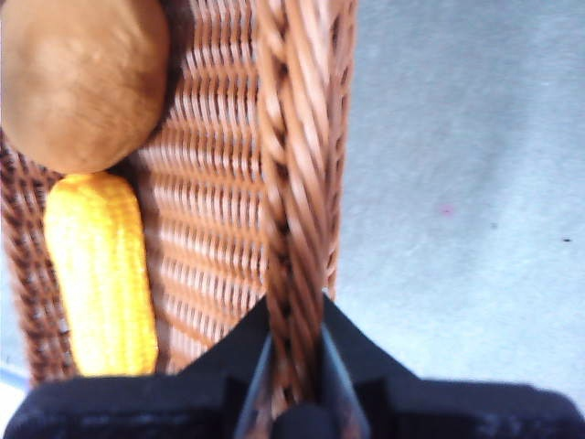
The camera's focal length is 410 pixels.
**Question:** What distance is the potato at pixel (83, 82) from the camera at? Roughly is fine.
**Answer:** 6in

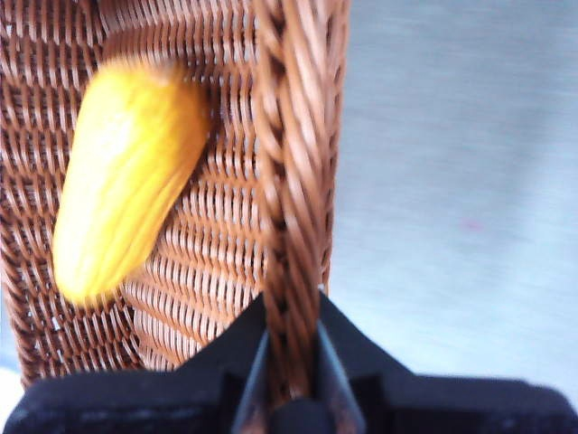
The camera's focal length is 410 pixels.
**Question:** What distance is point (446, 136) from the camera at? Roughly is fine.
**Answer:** 13in

